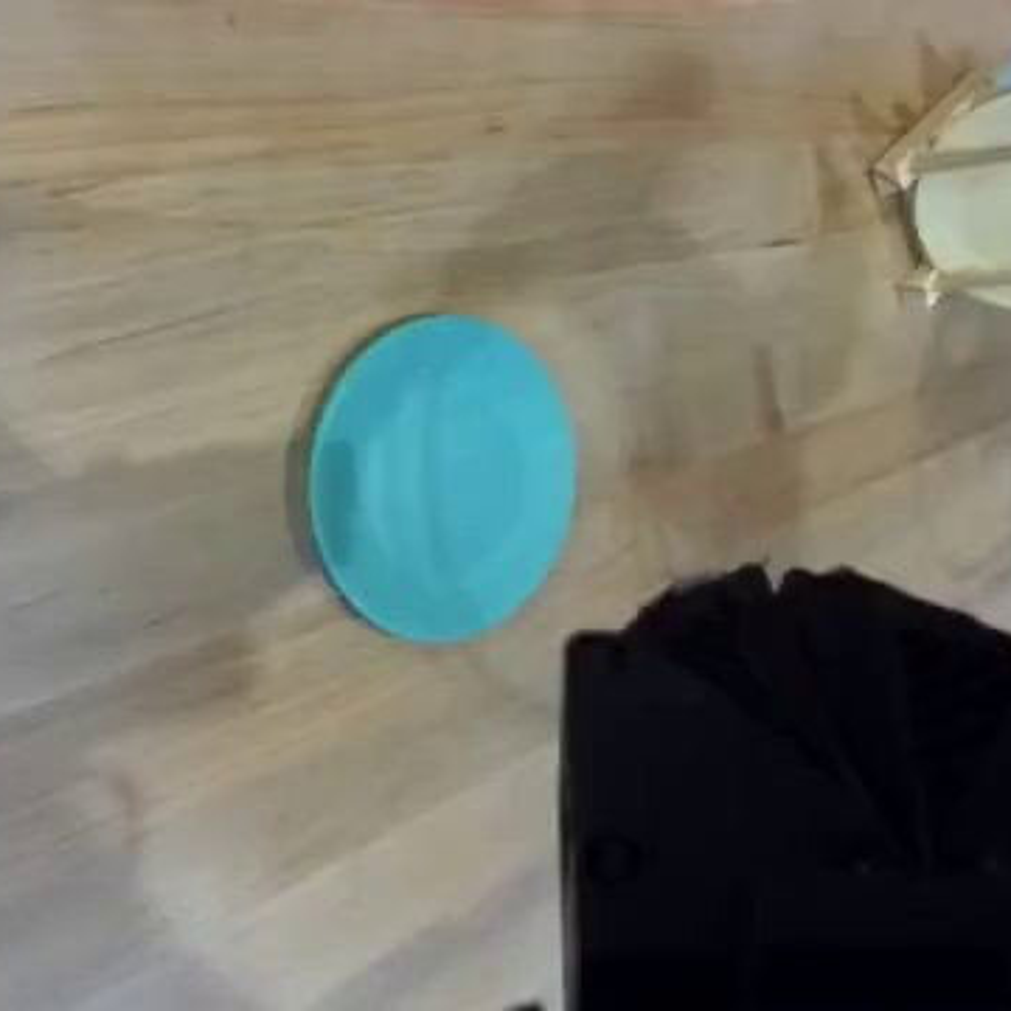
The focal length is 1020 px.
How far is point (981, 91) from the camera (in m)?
0.56
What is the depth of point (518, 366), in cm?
37.4
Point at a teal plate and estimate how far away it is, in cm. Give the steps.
Location: (445, 447)
Endpoints: (442, 315), (442, 641)
Span in the image = 641 − 315 = 326 px
True span ≈ 11.4 cm
Distance from the camera = focal length × true span / span in the image = 1020 × 11.4 / 326 = 35.7 cm
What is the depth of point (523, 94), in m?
0.37
